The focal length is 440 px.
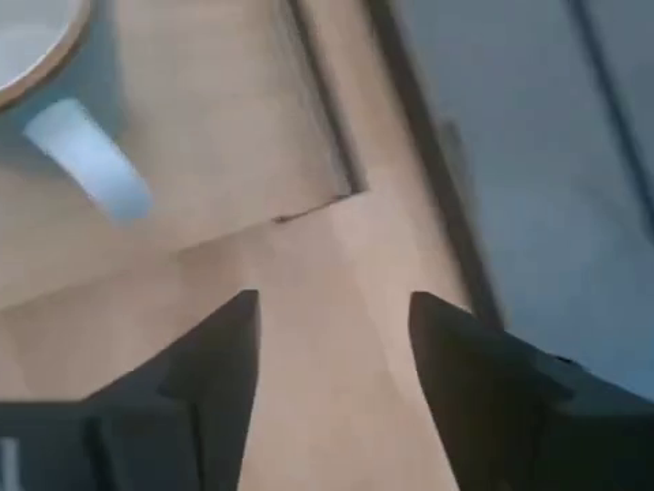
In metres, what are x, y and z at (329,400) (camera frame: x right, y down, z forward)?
(0.001, 0.136, 0.389)

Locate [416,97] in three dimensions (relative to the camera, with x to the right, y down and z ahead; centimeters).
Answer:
(8.3, -13.9, 42.4)

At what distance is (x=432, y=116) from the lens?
0.423 metres

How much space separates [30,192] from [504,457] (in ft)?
0.718

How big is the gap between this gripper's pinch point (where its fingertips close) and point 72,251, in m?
0.154

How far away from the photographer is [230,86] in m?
0.226

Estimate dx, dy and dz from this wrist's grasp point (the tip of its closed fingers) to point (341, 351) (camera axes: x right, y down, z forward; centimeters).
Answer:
(1.1, 7.5, 28.5)

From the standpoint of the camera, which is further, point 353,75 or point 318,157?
point 353,75

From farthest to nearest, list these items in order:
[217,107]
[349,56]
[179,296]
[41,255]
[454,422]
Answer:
[349,56] > [179,296] > [217,107] > [41,255] > [454,422]

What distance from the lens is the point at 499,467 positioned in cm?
7.0

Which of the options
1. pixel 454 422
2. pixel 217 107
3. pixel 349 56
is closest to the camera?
pixel 454 422

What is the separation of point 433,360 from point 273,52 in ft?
0.651

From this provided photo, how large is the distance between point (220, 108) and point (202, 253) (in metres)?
0.164

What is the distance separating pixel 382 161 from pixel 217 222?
0.230m

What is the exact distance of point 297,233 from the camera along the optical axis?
1.269ft

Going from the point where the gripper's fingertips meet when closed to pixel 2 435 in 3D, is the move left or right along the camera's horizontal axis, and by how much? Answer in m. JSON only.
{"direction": "left", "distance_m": 0.026}

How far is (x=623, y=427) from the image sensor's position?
0.053m

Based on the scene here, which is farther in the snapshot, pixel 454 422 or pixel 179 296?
pixel 179 296

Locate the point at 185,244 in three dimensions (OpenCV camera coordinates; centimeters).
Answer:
(-7.1, 0.0, 21.7)

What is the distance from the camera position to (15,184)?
195 mm

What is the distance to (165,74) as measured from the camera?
8.56 inches

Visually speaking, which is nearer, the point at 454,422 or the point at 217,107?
the point at 454,422

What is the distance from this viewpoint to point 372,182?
0.411 metres

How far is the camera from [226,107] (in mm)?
225

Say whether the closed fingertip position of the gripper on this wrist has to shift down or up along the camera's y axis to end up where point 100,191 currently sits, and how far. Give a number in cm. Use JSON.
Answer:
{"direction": "up", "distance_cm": 3.5}

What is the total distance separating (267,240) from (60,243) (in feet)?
0.637
